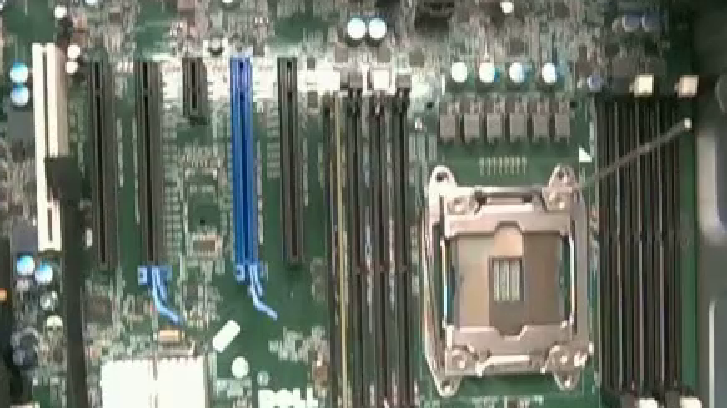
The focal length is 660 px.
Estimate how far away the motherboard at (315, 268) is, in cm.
29.5
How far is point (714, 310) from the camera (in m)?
0.30
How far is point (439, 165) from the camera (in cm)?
29.5
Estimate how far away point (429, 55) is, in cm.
29.4
